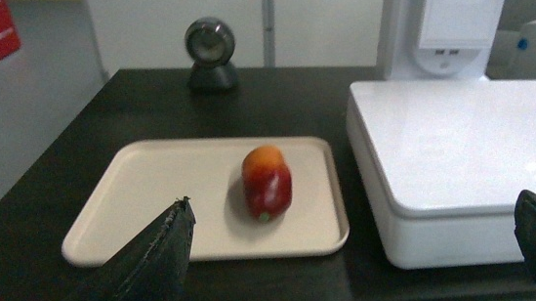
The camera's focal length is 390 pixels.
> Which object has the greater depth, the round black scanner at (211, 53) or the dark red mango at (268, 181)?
round black scanner
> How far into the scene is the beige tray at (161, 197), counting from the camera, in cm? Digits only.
49.0
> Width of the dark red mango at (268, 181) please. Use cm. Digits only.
5.4
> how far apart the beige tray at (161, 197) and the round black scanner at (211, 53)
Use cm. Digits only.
33.4
